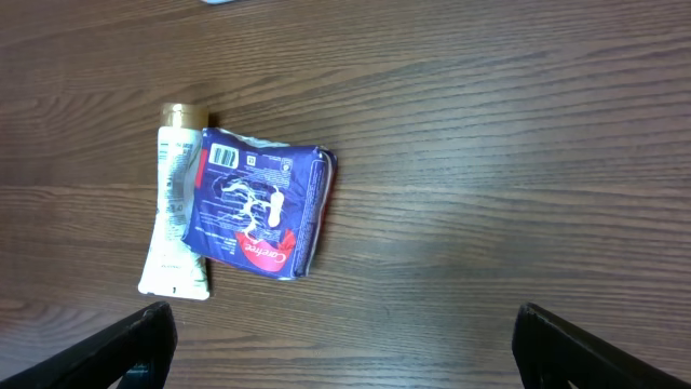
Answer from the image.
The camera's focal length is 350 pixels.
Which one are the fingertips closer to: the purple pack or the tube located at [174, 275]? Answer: The purple pack.
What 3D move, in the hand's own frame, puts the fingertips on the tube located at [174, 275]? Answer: Left by 18.4 cm, down by 16.7 cm and forward by 23.5 cm.
